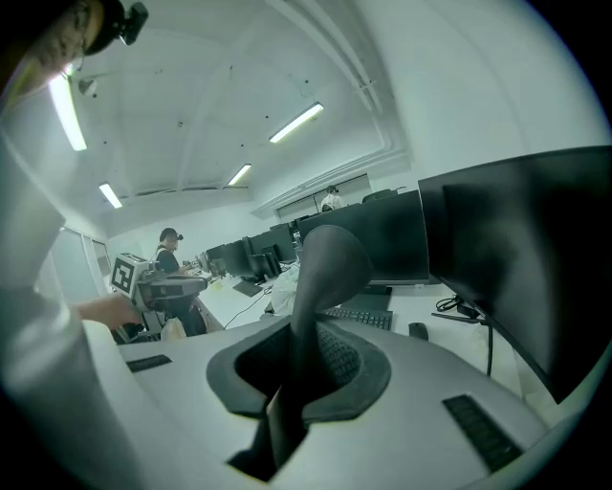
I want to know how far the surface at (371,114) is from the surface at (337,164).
4.2 feet

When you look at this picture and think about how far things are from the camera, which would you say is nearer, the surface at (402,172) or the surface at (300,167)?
the surface at (402,172)

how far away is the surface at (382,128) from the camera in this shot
7.2 feet

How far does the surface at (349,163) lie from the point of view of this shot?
9.2 feet

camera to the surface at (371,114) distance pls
7.1 feet

